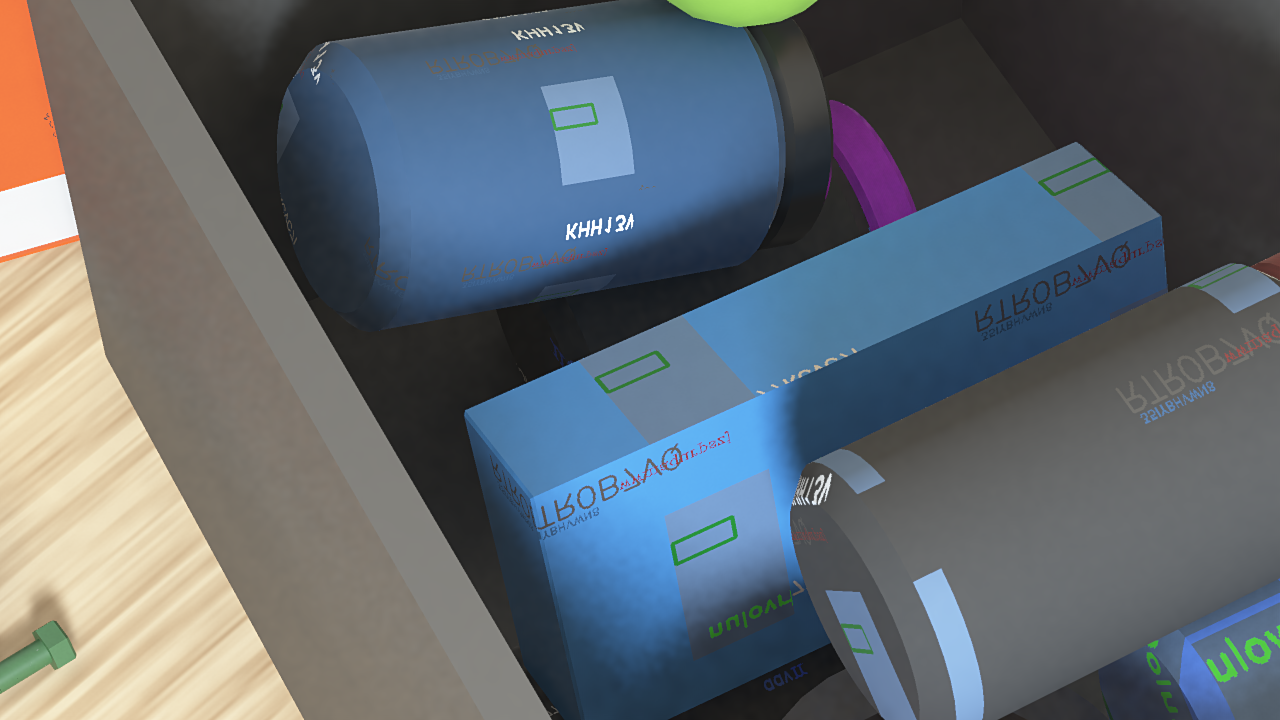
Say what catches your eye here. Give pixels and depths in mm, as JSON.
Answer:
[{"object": "jar", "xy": [546, 157], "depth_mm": 984}]

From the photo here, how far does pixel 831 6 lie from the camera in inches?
45.86

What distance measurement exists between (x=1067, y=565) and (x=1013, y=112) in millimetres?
349

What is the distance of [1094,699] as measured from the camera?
1.075 metres

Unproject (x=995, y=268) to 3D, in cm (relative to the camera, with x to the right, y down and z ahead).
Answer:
(8.9, -2.3, 95.8)

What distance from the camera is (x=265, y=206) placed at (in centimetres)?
110.0

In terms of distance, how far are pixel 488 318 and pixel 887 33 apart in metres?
0.158

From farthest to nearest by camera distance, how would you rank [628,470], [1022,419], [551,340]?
[551,340], [628,470], [1022,419]

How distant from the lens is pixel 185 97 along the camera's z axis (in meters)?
0.920

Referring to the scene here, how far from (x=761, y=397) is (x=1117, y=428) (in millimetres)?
103

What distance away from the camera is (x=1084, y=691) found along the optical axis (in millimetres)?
1076

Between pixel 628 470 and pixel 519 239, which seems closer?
pixel 628 470

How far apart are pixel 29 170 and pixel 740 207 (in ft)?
0.784

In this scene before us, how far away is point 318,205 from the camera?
3.293 ft

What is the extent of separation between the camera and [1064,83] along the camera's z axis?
115.2 centimetres

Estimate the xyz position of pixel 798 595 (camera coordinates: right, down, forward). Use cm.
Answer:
(4.0, 6.0, 97.6)

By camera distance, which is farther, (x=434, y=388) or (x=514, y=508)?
(x=434, y=388)

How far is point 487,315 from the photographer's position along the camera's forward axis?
45.12 inches
